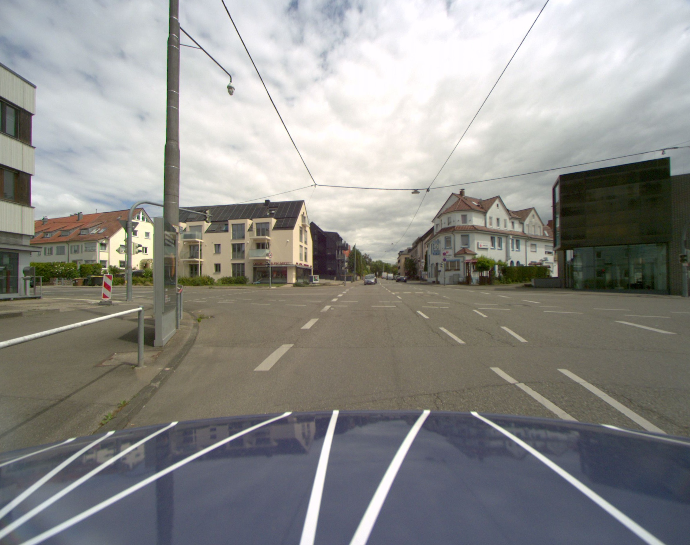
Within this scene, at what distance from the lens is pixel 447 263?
38.9 m

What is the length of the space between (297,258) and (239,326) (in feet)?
96.9

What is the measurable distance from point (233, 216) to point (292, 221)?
10.0 metres

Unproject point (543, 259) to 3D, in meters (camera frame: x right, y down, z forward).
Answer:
(33.02, -2.15, 46.10)

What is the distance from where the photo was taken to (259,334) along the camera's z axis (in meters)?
7.29

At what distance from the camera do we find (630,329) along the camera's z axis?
7.65 meters

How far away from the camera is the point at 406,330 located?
24.5 ft

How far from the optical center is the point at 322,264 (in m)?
53.6

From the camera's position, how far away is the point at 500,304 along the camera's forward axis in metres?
12.9

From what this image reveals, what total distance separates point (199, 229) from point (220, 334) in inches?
1420

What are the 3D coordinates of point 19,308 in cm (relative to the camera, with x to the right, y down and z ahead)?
(-1238, 137, 978)

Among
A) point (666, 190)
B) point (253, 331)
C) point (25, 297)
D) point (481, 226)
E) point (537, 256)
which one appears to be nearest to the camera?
point (253, 331)

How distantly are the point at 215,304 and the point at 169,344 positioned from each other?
26.1 ft

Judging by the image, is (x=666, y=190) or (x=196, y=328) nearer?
(x=196, y=328)

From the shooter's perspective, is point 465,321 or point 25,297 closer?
point 465,321

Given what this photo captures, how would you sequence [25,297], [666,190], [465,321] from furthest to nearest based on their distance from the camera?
[666,190]
[25,297]
[465,321]

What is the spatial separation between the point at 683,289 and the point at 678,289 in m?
1.68

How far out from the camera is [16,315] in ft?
26.8

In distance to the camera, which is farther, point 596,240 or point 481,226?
point 481,226

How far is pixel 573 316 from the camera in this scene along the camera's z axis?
31.7 feet

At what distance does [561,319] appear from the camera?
9165mm

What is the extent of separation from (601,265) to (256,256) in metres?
55.5

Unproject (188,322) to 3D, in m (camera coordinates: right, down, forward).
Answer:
(-5.10, 1.63, 8.53)
